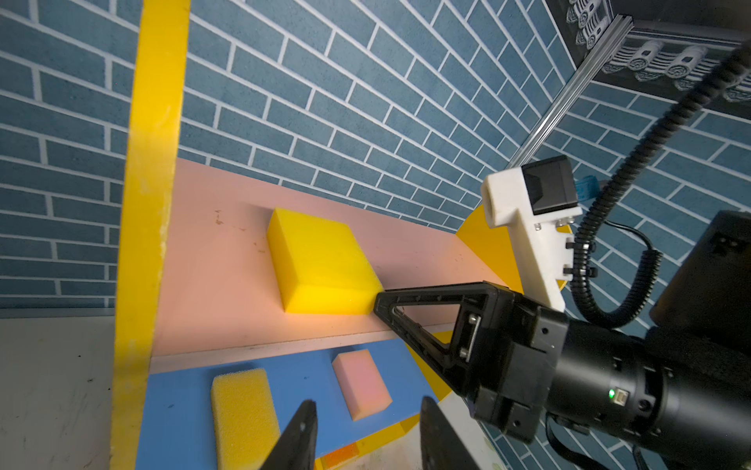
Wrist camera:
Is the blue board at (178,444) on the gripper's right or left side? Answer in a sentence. With the gripper as reference, the blue board at (178,444) sits to the left.
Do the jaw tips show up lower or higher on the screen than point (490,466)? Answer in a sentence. In the camera image, the jaw tips appear higher than point (490,466).
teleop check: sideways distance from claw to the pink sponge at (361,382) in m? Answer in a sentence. The lateral move that lines the hand up with the pink sponge at (361,382) is 0.004 m left.
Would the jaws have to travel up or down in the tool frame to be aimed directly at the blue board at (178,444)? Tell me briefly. The gripper should go down.
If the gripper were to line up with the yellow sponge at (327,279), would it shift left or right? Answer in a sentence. The side of the gripper that the yellow sponge at (327,279) is on is the left.
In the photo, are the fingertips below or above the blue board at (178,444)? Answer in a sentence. The fingertips appear above the blue board at (178,444) in the photo.
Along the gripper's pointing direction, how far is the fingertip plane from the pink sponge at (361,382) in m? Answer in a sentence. The approach depth from the fingertips to the pink sponge at (361,382) is about 0.251 m.
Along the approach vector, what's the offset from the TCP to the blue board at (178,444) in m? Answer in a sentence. The fingertips would come level with the blue board at (178,444) after a forward move of 0.124 m.
